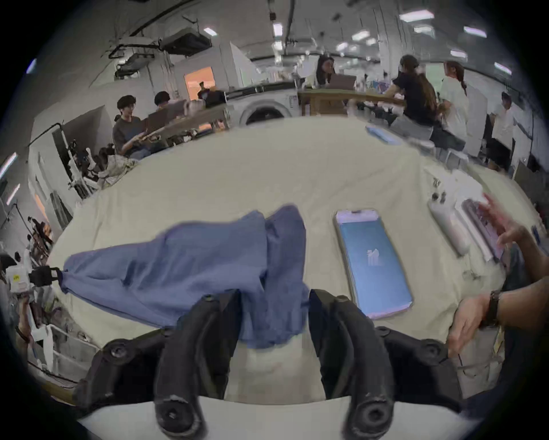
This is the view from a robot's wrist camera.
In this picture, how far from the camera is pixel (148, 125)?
Approx. 104.9 cm.

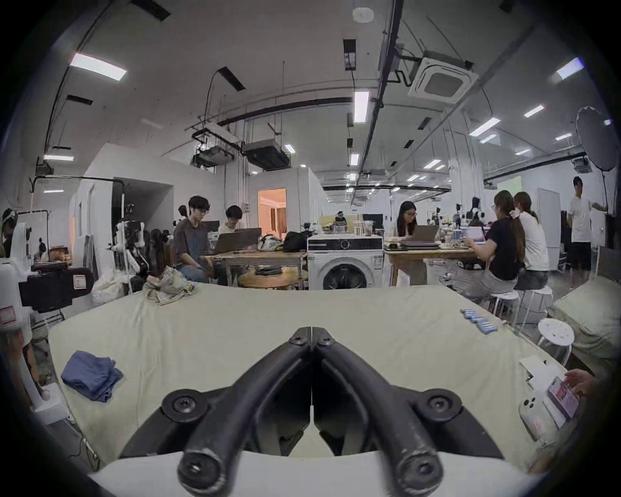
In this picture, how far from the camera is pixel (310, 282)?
Approx. 144.3 cm.

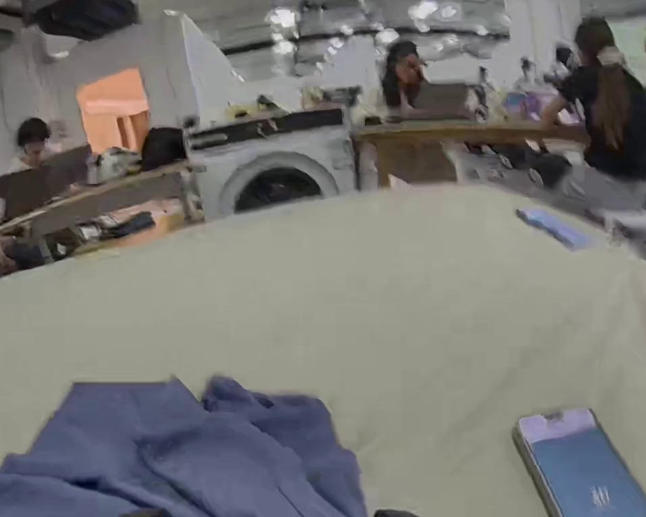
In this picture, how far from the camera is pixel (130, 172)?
Approx. 145.7 cm.

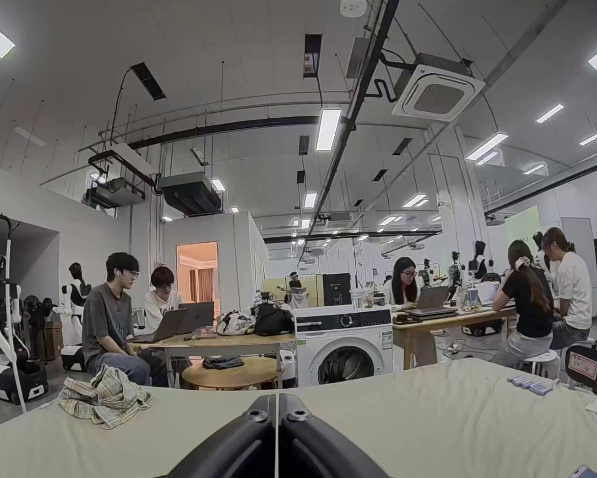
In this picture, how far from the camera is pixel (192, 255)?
Approx. 633.2 cm.

